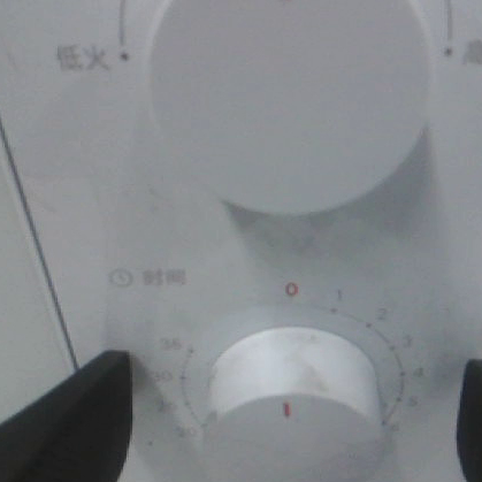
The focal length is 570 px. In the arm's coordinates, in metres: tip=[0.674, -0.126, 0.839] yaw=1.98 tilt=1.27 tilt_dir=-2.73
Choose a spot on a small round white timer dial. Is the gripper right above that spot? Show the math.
Small round white timer dial: at (288, 411)
Where the gripper would land: (302, 395)
Gap right in the image ~ -0.003 m
Gap up in the image ~ -0.010 m
Image right, in the arm's axes = (cos(yaw), sin(yaw)) = (cos(1.98), sin(1.98)) = (-0.398, 0.917)
Image up, in the arm's axes = (-sin(yaw), cos(yaw)) = (-0.917, -0.398)
Move = gap right * image right + gap up * image up = -0.003 * (-0.398, 0.917) + (-0.010) * (-0.917, -0.398) = (0.010, 0.001) m
Target = tip + move = (0.674, -0.126) + (0.010, 0.001) = (0.684, -0.125) m
Distance to move = sqrt(0.010**2 + 0.001**2) = 0.010 m
Lined up (within 0.02 m)? 0.010 < 0.02, so yes
